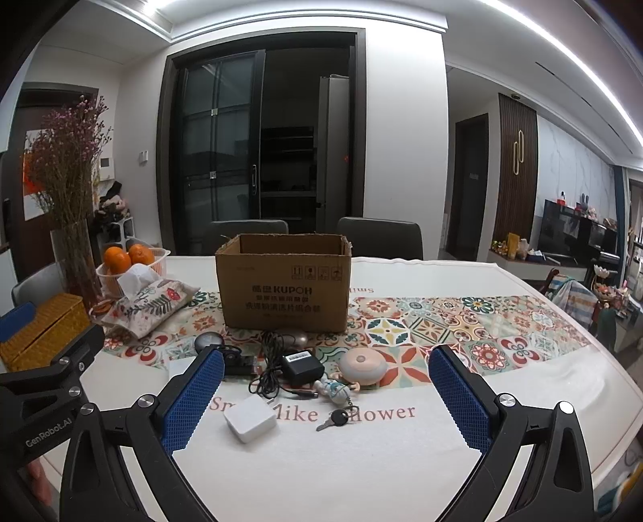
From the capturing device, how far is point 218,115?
1.416m

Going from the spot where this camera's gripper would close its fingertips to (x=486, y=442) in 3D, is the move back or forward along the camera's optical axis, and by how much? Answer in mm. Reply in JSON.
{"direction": "back", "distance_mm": 75}

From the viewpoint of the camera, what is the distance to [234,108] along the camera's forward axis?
1.400 meters

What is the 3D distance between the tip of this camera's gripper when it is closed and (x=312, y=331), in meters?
0.317

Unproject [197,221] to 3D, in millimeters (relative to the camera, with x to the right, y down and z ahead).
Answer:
(-1003, -431, 1735)

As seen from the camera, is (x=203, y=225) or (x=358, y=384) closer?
(x=358, y=384)

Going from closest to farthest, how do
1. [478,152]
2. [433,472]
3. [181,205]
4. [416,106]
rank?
[433,472]
[416,106]
[181,205]
[478,152]

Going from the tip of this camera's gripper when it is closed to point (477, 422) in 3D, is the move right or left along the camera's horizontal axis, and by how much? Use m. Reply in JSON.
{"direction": "right", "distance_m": 0.051}

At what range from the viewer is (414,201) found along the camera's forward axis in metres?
1.558

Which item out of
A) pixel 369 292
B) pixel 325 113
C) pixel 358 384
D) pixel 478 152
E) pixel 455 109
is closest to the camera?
pixel 358 384

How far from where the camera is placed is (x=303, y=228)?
3.334 metres

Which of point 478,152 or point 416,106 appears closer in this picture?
point 416,106

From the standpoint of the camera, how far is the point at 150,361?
13.09 inches

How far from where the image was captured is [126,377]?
11.20 inches

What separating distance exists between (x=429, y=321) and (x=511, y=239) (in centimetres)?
248.9

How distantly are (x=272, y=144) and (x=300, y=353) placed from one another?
3.546 metres

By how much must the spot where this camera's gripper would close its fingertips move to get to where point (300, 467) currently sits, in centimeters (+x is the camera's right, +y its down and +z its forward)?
(-2.8, 17.0, 7.8)

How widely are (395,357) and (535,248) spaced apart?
3.271m

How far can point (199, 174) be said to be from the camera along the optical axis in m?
1.587

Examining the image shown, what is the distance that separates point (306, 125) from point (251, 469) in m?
3.696

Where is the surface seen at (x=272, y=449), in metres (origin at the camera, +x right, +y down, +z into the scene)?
(-0.060, 0.197, 0.228)

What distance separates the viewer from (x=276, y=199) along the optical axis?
324.4 cm

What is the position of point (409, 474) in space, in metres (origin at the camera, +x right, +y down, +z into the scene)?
(0.091, 0.216, 0.194)

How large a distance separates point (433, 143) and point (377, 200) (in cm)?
58.7

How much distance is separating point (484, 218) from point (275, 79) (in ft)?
10.673

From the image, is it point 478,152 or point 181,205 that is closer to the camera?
point 181,205

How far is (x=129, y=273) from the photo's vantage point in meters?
0.386
